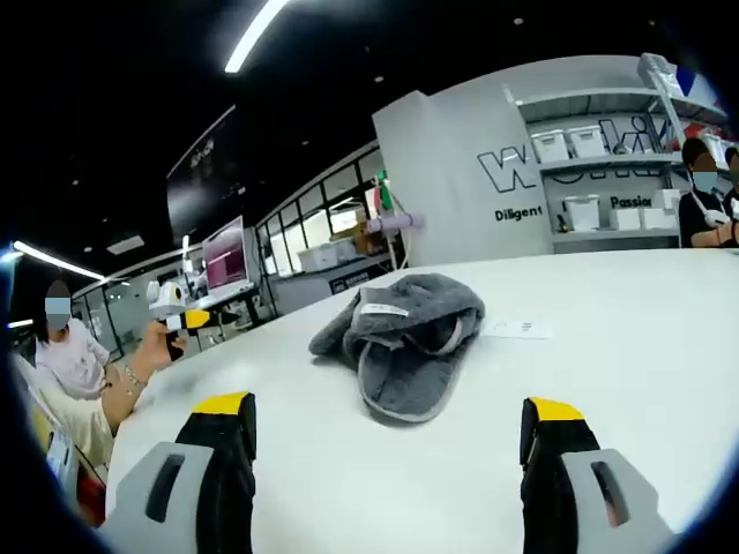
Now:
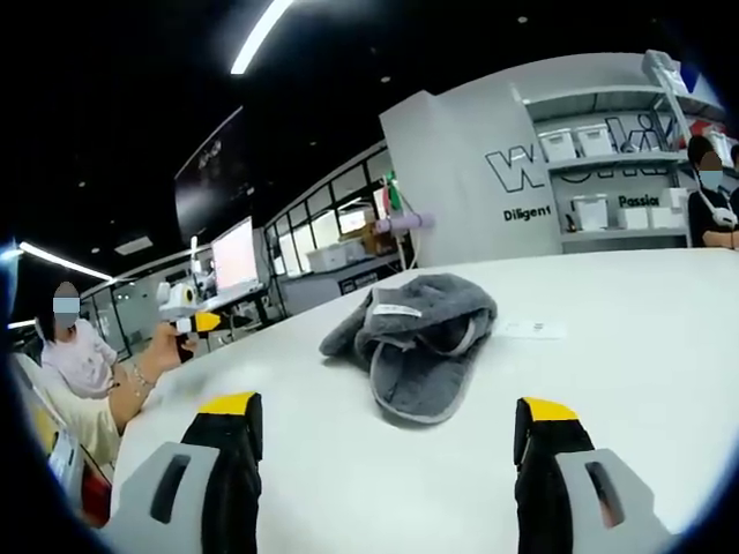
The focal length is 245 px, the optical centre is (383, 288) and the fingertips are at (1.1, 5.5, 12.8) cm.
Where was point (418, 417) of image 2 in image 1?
[405, 415]
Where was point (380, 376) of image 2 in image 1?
[368, 375]
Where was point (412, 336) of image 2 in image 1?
[400, 335]
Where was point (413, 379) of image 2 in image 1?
[401, 377]
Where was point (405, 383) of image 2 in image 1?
[393, 382]
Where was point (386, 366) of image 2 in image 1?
[374, 365]
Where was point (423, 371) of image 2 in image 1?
[410, 369]
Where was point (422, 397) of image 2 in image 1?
[409, 396]
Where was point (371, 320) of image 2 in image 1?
[358, 319]
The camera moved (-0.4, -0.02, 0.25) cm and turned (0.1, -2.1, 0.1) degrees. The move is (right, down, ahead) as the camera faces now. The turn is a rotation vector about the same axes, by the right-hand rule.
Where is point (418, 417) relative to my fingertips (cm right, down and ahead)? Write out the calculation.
In image 1: (405, 415)
Lens distortion: too large to triangulate
Estimated depth ≈ 19.9 cm
Right of the camera ≈ 3.2 cm
Down from the camera ≈ 11.7 cm
From the fingertips = (right, down, depth) - fingertips = (3.2, 11.7, 19.9) - (1.1, 5.5, 12.8) = (2.1, 6.2, 7.1) cm
Is that point where the fingertips would close? no
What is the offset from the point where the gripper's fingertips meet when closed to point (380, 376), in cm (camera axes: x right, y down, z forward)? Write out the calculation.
In image 1: (368, 375)
Lens distortion: small
Corrected for the turn = (368, 375) rotated by (-0.1, 2.1, -0.1) degrees = (377, 375)
Shift in x = 377 - 380 = -3 px, too small to triangulate
Estimated depth ≈ 26.3 cm
Right of the camera ≈ -0.4 cm
Down from the camera ≈ 9.9 cm
From the fingertips = (right, down, depth) - fingertips = (-0.4, 9.9, 26.3) - (1.1, 5.5, 12.8) = (-1.5, 4.4, 13.5) cm
Is that point where the fingertips would close? no
